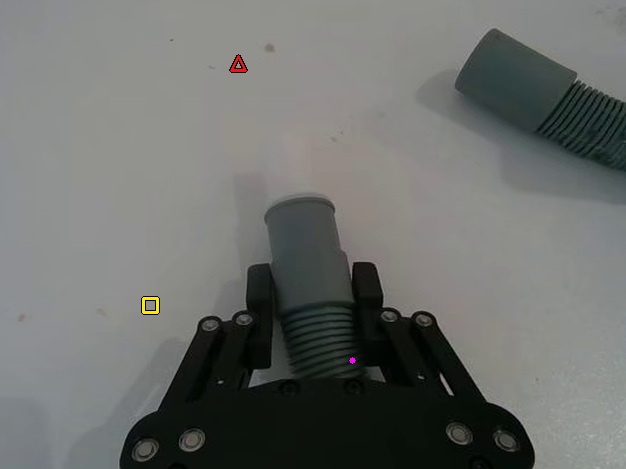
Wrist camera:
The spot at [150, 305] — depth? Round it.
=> That's 0.13m.
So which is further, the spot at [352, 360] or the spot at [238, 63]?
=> The spot at [238, 63] is the farther one.
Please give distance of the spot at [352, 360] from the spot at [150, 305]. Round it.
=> Best guess: 0.06m.
